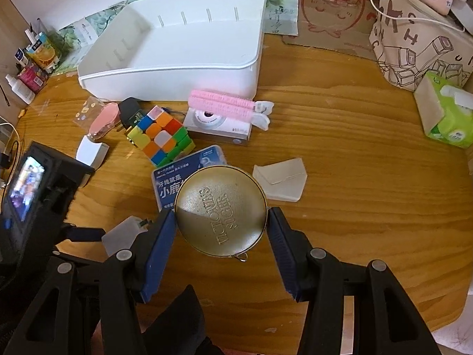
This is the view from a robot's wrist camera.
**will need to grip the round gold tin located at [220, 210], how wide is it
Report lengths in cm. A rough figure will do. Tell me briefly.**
The true width of the round gold tin located at [220, 210] is 5 centimetres.

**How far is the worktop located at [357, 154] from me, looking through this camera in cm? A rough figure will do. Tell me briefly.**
Relative to the camera, the worktop located at [357, 154] sits at a depth of 25 centimetres.

